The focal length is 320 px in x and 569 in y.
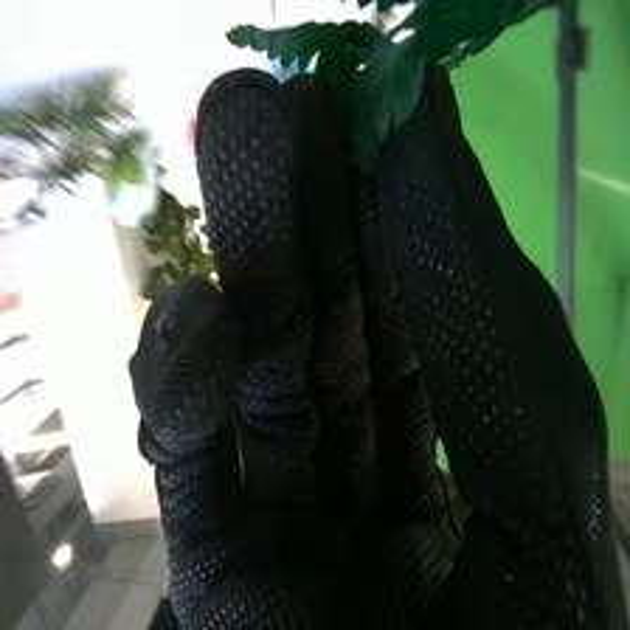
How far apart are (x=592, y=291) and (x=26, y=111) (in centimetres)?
155.5

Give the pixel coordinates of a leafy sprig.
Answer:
(352, 63)

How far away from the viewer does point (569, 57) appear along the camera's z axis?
42.7cm

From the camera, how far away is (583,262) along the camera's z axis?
117.0 cm

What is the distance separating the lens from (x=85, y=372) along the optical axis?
2906mm

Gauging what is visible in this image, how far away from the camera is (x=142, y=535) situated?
10.529ft

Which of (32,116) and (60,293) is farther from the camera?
(60,293)

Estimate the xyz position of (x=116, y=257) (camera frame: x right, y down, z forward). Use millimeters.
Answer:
(-1664, -257, 2607)

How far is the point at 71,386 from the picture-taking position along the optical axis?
2.97 metres

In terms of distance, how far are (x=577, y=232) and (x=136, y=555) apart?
144.74 inches

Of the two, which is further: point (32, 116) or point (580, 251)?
point (580, 251)

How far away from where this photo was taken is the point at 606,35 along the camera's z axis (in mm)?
1016

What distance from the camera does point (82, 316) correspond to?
278.2 centimetres

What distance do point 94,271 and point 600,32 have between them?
10.731 ft

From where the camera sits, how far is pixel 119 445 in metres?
3.02

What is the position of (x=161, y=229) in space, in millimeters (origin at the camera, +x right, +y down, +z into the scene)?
(-1415, -425, 2863)

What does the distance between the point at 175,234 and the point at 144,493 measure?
4.791 feet

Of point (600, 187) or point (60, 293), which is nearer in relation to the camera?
point (600, 187)
